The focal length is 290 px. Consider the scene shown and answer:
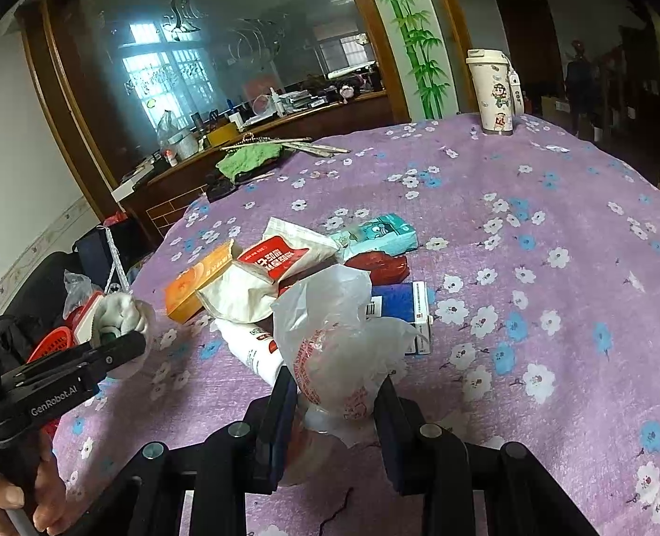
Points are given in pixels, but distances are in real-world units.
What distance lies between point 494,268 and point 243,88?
1.050 m

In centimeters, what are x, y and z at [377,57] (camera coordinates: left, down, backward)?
(-13.8, -63.2, -68.2)

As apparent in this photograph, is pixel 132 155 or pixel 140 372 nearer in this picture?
pixel 140 372

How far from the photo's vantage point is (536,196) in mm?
271

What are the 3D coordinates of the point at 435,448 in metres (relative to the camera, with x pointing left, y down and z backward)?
(-0.029, 0.048, -0.063)

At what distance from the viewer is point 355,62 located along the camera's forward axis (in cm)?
80.5

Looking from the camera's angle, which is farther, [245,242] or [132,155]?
[132,155]

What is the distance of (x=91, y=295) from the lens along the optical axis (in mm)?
879

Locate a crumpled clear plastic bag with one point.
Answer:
(336,332)

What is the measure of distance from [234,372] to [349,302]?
148 mm

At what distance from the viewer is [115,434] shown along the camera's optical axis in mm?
186

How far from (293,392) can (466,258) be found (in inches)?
7.83

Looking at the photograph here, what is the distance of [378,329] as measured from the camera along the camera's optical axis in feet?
0.339

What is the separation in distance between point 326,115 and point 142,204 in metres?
0.889

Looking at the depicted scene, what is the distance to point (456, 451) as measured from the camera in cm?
6.0

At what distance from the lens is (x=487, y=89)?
0.427 metres

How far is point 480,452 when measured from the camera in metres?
0.064

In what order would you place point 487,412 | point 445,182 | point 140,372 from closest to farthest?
point 487,412 → point 140,372 → point 445,182
